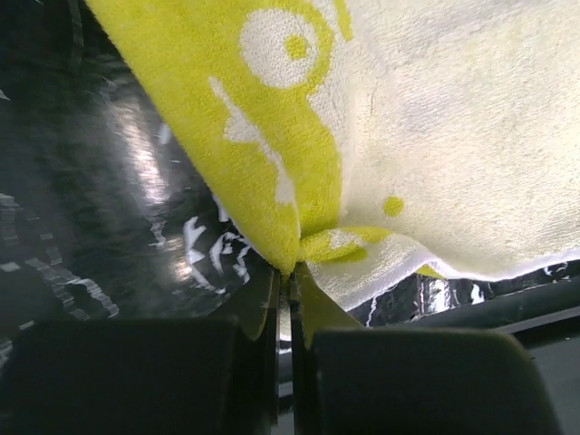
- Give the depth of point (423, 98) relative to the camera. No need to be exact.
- Somewhere near 14 cm.
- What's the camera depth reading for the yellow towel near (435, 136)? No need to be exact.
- The yellow towel near (435, 136) sits about 15 cm away.
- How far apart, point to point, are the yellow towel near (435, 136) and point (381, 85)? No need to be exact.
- Estimated: 3 cm.
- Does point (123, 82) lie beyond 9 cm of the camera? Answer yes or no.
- Yes.
